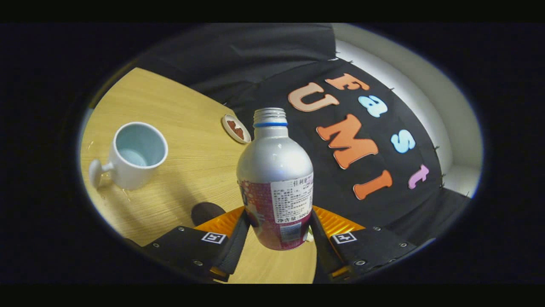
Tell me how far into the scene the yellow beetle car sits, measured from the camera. I can't tell, because I don't see any yellow beetle car.
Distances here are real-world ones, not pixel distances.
The spot at (x=292, y=220) from the spot at (x=252, y=216), distance? Straight-line distance, the spot at (x=292, y=220) to the spot at (x=252, y=216): 35mm.
Point to a bottle, then give the depth in mm. (x=276, y=179), 93mm
How much distance separates the camera from the spot at (x=283, y=200)? Along the camera's viewing axis, the spot at (x=283, y=200) is 97mm out.
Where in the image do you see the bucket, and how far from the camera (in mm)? This photo doesn't show any bucket.
